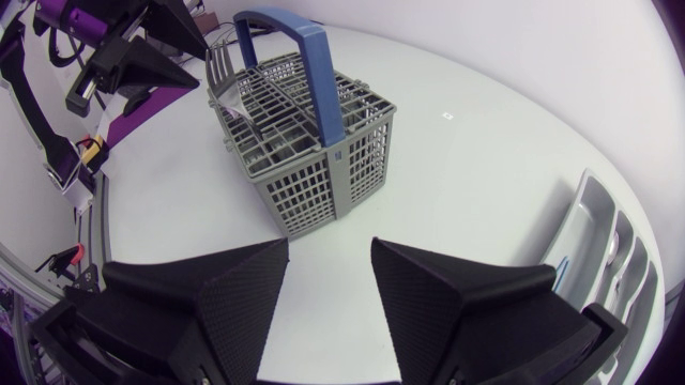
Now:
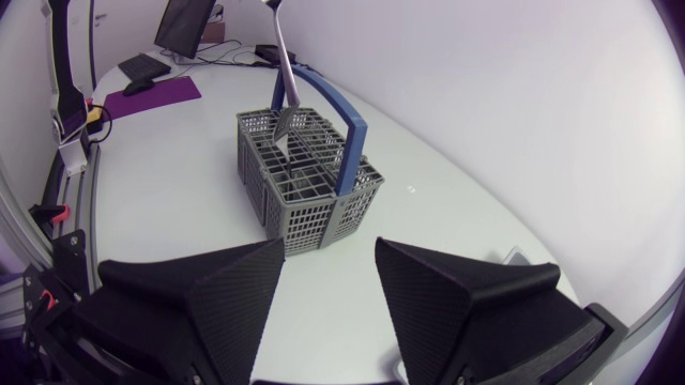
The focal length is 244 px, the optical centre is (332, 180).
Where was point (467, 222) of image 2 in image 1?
[524, 145]
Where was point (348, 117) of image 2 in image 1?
[293, 30]
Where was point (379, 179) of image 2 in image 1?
[387, 108]
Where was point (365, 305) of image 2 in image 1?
hidden
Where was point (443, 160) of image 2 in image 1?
[479, 76]
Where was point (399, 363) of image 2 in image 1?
hidden
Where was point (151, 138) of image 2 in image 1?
[151, 147]
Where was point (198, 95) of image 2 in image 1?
[195, 85]
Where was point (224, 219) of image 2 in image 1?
[225, 209]
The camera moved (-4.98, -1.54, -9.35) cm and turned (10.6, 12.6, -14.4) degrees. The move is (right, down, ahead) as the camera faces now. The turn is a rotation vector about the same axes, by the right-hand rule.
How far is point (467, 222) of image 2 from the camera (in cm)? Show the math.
In image 1: (524, 145)
Lens distortion: too large to triangulate
Estimated depth ≈ 48.9 cm
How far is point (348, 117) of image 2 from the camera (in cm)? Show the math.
In image 1: (293, 30)
Lens distortion: too large to triangulate
Estimated depth ≈ 23.6 cm
